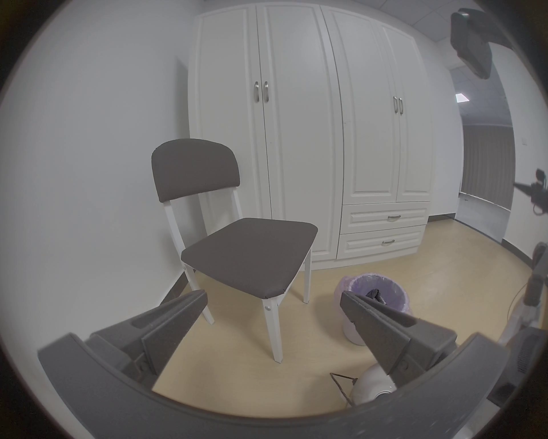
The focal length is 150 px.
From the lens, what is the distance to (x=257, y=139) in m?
0.669

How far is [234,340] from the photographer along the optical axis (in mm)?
519

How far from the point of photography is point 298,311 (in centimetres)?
65.5

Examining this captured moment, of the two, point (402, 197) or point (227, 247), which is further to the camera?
point (402, 197)

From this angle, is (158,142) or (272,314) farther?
(158,142)

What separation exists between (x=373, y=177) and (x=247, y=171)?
0.702m

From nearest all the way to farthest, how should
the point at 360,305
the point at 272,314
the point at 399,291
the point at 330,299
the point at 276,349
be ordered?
1. the point at 360,305
2. the point at 272,314
3. the point at 276,349
4. the point at 399,291
5. the point at 330,299

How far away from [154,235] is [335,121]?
1095 millimetres

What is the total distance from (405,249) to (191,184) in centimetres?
141.6

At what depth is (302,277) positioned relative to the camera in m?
0.906

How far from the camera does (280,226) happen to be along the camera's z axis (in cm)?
57.3

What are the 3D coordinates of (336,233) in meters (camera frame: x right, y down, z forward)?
(0.374, 0.078, 0.845)

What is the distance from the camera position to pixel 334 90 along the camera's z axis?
0.571 m

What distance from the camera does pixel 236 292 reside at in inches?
31.87

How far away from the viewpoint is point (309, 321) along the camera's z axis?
599 millimetres

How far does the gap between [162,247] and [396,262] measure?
1550mm

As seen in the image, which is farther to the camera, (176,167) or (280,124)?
(280,124)

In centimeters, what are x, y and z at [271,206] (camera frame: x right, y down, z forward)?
(-1.0, -7.2, 78.8)

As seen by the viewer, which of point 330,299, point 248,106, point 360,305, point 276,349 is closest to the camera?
point 360,305

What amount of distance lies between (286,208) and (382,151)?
65.0cm

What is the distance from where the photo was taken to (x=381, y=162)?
0.699 m

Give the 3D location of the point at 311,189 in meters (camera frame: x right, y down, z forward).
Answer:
(0.199, -0.162, 0.755)

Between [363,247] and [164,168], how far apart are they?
1.111 metres
